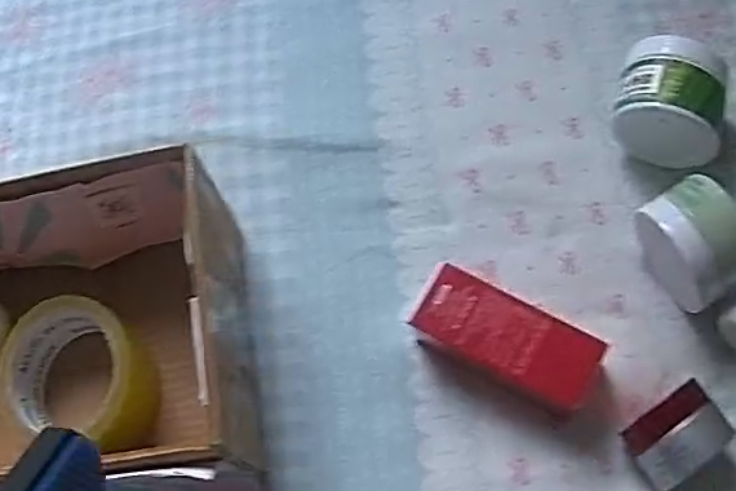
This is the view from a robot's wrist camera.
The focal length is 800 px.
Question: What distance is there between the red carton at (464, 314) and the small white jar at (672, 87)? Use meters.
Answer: 0.179

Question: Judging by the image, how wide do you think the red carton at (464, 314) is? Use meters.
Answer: 0.044

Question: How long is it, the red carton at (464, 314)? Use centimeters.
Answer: 10.3

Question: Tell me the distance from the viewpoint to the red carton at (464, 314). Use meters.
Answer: 0.427

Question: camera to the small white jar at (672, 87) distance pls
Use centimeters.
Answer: 44.5

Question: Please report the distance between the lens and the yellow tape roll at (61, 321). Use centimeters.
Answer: 44.4

